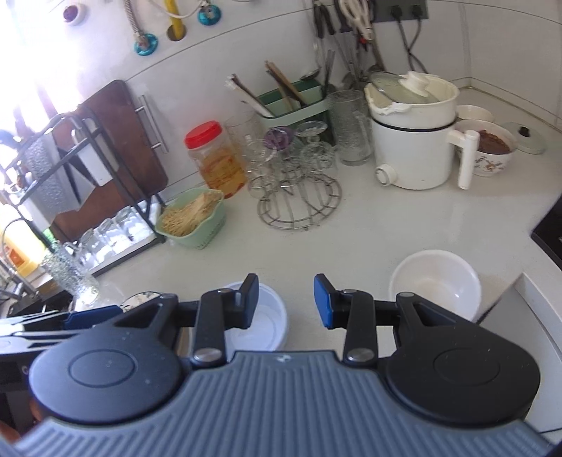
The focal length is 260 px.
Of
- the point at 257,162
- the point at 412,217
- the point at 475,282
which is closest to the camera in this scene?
the point at 475,282

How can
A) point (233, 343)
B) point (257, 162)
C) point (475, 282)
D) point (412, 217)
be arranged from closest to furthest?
point (475, 282)
point (233, 343)
point (412, 217)
point (257, 162)

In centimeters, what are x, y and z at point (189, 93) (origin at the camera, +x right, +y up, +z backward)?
(-22.0, 28.1, -52.7)

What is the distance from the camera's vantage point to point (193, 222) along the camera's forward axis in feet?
1.542

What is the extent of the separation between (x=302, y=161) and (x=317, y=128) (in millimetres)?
73

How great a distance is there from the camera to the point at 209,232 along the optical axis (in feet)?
1.592

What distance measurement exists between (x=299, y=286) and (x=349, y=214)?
162 millimetres

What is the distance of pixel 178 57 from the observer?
0.471 meters

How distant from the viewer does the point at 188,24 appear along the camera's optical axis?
0.433 m

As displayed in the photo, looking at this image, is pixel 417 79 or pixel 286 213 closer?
pixel 417 79

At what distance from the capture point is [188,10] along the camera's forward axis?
40.1 cm

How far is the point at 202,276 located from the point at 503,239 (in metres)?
0.523

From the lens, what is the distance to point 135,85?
472 millimetres

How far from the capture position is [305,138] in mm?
477

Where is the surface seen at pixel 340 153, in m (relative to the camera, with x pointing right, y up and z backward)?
(0.124, 0.134, -0.551)

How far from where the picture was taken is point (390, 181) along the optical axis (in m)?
0.441

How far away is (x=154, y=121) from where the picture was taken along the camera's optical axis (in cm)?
50.7

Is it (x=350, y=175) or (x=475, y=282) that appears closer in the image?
(x=475, y=282)

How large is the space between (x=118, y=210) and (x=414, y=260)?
25.07 inches

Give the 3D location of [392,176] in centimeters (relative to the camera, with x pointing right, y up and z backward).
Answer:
(19.7, 6.9, -43.8)

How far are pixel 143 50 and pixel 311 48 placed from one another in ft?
1.309

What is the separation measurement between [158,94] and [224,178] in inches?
10.32

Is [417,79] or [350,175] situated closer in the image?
[417,79]
